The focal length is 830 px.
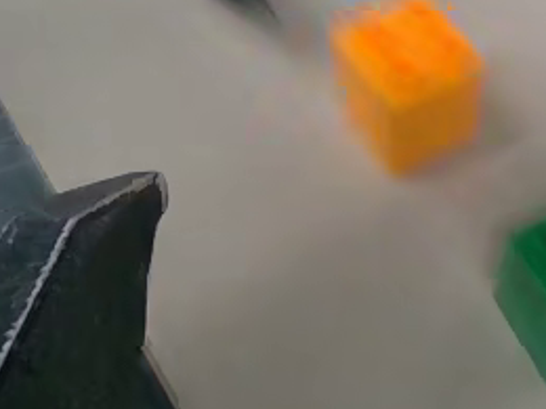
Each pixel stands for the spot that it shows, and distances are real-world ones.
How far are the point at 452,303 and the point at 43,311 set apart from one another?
165 millimetres

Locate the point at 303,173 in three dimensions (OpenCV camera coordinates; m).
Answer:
(0.009, -0.010, 0.246)

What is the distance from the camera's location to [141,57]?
275mm

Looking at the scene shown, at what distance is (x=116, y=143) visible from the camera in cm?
26.0

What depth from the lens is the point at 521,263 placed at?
19.6 centimetres

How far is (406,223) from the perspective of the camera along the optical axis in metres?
0.234

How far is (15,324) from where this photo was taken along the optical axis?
68 millimetres

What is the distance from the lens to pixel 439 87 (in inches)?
8.52

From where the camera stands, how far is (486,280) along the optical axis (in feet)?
0.729

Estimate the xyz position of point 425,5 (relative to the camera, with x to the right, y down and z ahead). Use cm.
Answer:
(4.3, -5.7, 22.9)

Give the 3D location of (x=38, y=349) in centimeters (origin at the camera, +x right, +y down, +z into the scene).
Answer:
(-1.8, 1.1, 6.9)

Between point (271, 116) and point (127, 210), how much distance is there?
170mm

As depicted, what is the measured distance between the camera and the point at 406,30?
0.226 m

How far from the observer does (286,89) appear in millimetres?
261
